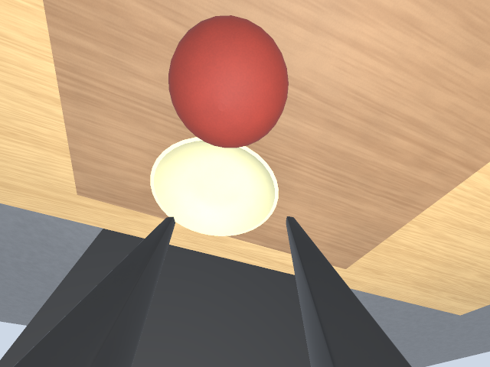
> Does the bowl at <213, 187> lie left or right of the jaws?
left
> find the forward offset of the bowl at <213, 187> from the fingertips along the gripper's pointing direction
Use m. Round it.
about 0.07 m
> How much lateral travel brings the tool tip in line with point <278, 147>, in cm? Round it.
right by 4 cm
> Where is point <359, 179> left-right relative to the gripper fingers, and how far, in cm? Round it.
right by 12 cm
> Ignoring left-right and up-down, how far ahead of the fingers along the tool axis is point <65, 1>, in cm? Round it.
about 7 cm
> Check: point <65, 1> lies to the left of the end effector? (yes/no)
yes
